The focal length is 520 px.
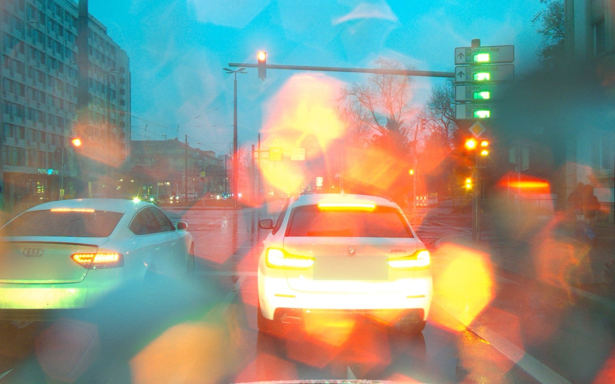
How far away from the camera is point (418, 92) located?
1666 cm

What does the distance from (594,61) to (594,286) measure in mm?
11189

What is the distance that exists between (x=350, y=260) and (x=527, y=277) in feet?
19.2

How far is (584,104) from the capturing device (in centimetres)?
1768

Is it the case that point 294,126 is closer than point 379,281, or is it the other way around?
point 379,281

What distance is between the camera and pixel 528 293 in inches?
316

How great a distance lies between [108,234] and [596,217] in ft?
43.3

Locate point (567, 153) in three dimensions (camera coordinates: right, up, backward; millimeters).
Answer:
(7738, 1012, -15673)

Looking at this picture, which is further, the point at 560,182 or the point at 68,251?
the point at 560,182

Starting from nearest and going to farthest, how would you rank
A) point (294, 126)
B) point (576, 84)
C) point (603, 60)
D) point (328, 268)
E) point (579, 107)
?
point (328, 268) < point (576, 84) < point (603, 60) < point (579, 107) < point (294, 126)

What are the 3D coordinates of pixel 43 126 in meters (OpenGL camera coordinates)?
(-39.94, 8.80, -76.81)

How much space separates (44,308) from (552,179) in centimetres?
1478

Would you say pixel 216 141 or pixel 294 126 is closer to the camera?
pixel 216 141

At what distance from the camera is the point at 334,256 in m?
4.88

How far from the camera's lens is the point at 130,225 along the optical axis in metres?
5.74

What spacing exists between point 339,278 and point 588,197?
38.6 ft

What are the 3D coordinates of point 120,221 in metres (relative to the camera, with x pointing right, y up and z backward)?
(-2.09, -0.34, -5.65)

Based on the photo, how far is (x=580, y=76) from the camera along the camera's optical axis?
704 inches

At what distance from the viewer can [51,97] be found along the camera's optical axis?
79086 mm

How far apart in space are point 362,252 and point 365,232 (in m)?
0.18

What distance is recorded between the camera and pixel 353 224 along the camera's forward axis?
489cm

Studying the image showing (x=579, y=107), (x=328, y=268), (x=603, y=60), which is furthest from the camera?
(x=579, y=107)

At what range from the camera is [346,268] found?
480cm
